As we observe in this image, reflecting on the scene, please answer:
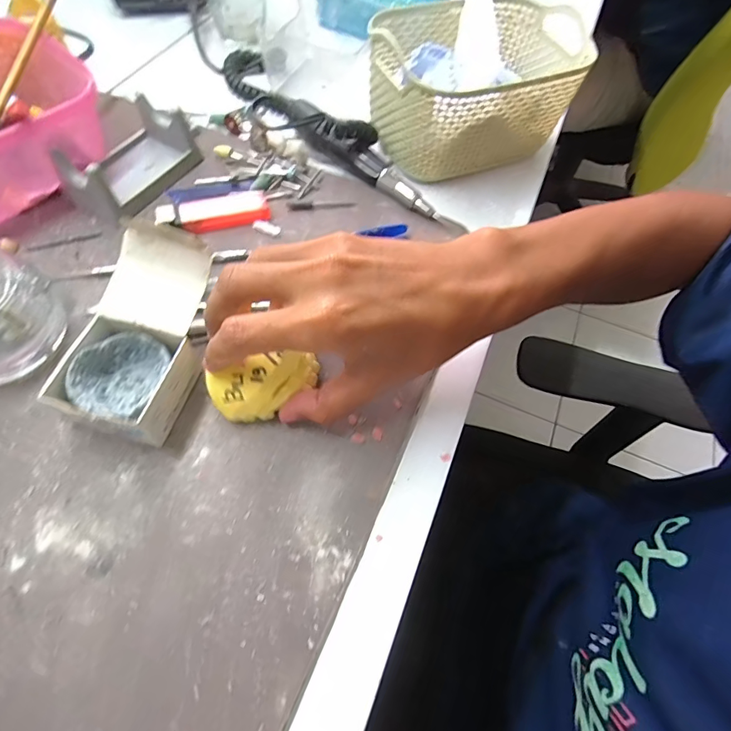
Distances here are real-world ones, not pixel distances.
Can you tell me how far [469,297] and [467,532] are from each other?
1.075 feet

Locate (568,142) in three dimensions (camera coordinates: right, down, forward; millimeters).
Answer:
(515, -566, 1107)

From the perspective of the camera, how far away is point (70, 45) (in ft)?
1.44

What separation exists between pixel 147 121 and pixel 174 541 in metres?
0.32

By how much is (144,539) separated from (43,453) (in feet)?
0.25

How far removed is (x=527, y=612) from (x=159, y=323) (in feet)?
1.28

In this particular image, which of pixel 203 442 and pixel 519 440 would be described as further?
pixel 519 440

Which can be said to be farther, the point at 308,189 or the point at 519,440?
the point at 519,440

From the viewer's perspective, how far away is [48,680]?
190 mm

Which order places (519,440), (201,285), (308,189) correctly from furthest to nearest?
(519,440) > (308,189) > (201,285)

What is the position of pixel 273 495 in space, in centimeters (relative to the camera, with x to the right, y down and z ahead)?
(-5.0, 7.0, 23.5)

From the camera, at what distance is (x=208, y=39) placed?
0.47m

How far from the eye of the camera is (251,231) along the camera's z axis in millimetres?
326

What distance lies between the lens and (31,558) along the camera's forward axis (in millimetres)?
211

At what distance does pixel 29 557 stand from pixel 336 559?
0.15m

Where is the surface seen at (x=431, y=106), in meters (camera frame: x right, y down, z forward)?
(0.047, -0.183, 0.308)

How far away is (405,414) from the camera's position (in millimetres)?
266

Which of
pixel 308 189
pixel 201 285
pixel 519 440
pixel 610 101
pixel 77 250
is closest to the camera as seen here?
pixel 201 285

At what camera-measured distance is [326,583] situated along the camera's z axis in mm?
216

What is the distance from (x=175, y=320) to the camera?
0.24 metres

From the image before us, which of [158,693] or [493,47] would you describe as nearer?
[158,693]

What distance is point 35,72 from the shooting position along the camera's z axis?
0.34 meters

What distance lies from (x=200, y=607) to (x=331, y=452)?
98 mm
